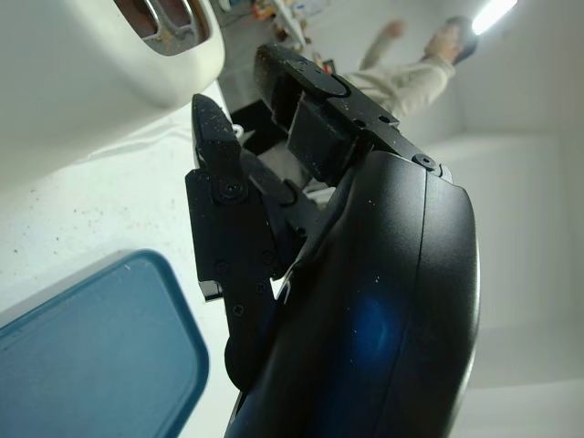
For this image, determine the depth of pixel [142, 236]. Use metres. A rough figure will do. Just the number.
0.27
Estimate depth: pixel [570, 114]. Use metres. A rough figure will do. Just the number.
2.31
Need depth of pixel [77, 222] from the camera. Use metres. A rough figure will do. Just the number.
0.21
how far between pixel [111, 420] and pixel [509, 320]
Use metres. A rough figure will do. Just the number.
3.62
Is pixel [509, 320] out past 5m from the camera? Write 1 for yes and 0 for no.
0
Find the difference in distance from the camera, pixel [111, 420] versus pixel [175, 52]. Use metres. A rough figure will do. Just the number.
0.08
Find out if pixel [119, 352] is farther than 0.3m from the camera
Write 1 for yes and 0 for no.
0
